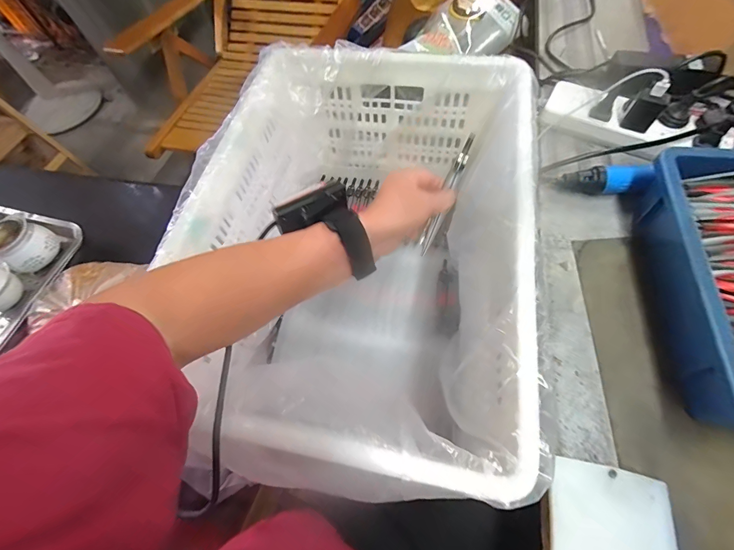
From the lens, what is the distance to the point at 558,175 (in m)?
0.450

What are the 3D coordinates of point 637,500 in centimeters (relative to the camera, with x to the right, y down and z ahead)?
(22.5, 18.8, 29.2)

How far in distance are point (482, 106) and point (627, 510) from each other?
48.2cm

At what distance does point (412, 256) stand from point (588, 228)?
24.9 cm

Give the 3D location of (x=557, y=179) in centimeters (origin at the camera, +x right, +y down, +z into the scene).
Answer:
(24.3, -12.3, 44.7)

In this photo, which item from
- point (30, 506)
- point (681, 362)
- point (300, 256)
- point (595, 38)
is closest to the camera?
point (30, 506)

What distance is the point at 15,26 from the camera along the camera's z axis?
1.670 metres

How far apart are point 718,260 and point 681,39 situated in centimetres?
45.5

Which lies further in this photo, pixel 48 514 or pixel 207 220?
pixel 207 220

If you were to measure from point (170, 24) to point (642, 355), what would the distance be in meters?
1.294

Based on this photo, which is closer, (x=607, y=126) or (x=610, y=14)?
(x=607, y=126)

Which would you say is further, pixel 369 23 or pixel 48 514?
pixel 369 23

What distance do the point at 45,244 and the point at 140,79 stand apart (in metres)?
1.054

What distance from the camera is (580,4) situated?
2.136 ft

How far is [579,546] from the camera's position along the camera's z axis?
0.283m

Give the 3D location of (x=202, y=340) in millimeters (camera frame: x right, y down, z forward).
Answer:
(-127, 51, 271)

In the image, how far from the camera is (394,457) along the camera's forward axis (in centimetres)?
24.0

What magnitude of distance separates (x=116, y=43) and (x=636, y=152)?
1.165m

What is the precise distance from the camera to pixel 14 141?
118.1cm

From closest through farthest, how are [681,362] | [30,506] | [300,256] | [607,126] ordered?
[30,506] → [300,256] → [681,362] → [607,126]

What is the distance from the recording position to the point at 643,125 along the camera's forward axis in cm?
45.4

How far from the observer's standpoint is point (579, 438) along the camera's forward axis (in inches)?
12.70

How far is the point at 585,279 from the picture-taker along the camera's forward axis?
0.398m
